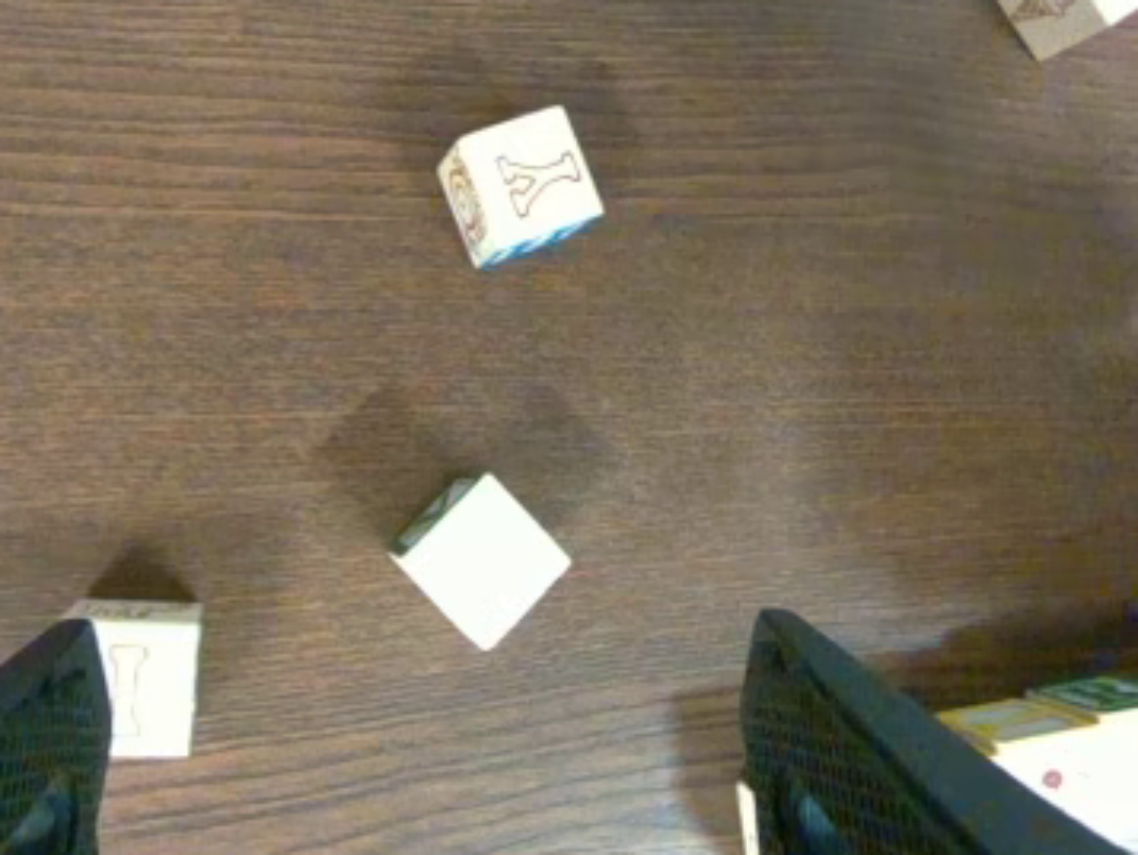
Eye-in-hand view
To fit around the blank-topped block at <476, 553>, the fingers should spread 3.4 centimeters.
